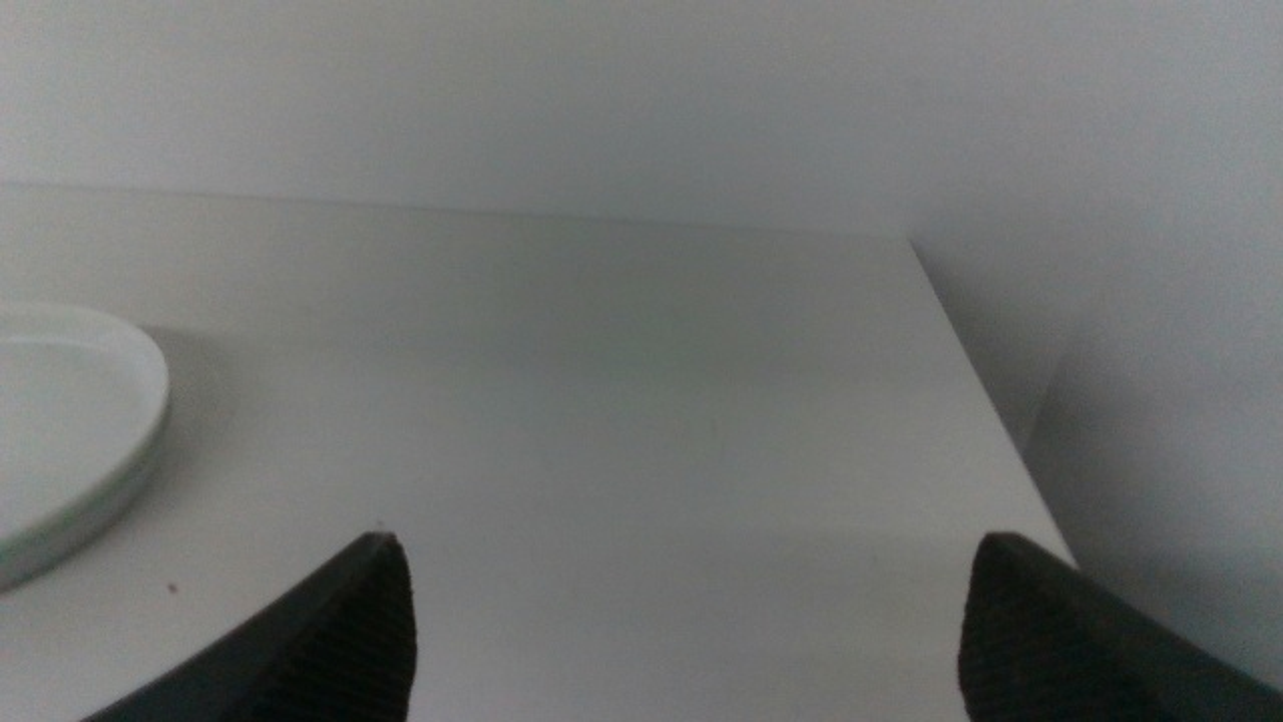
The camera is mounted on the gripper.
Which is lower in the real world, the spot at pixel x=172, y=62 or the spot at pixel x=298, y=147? The spot at pixel x=298, y=147
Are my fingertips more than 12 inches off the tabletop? No
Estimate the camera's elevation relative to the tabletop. 11.1 inches
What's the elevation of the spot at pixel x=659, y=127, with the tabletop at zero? 2.2 inches
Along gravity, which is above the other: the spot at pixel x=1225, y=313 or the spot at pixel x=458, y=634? The spot at pixel x=1225, y=313
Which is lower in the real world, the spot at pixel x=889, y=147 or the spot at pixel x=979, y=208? The spot at pixel x=979, y=208
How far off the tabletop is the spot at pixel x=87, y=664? 0.0 inches
